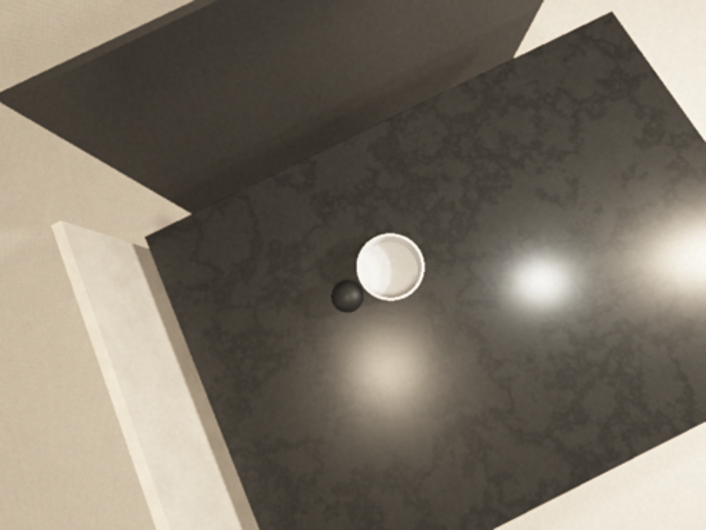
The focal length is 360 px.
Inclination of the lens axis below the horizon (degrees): 81
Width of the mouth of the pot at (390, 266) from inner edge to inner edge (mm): 127
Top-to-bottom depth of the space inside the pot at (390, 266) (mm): 51
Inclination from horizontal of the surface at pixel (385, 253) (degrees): 0
